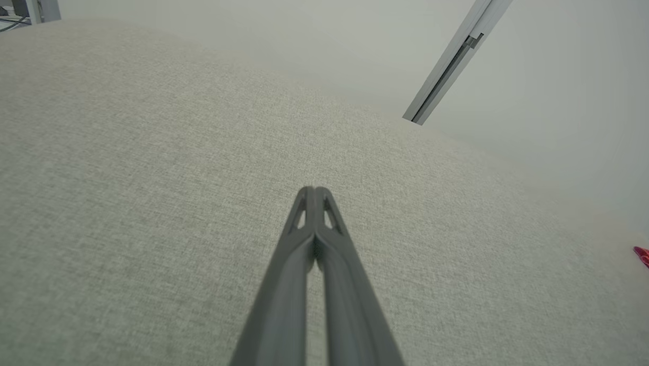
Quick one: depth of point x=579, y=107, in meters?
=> about 0.651 m
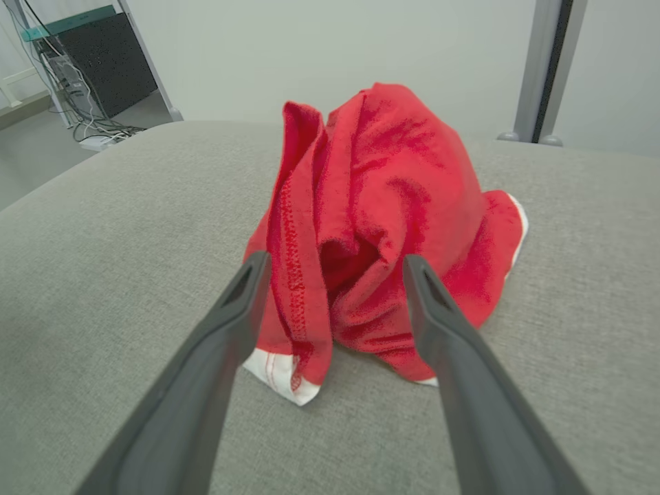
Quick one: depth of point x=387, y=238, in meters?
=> about 0.143 m
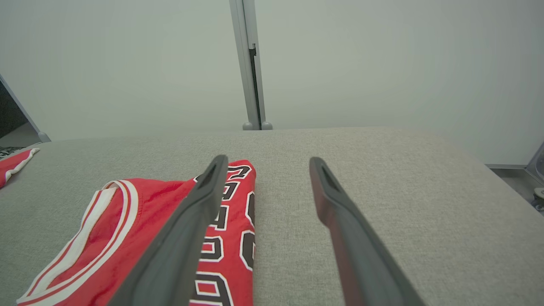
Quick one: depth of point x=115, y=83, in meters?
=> about 0.740 m
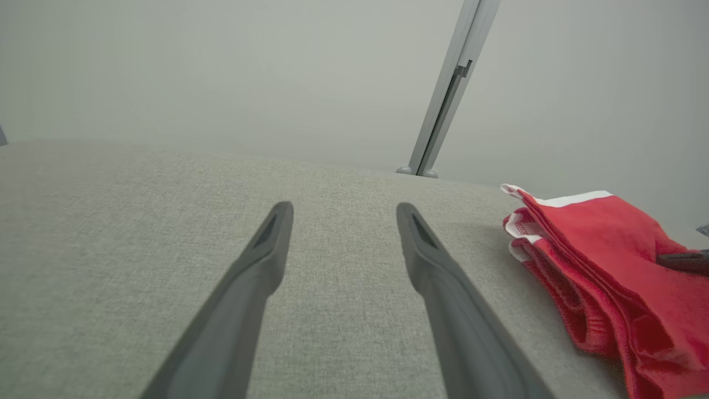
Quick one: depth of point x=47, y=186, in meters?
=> about 0.229 m
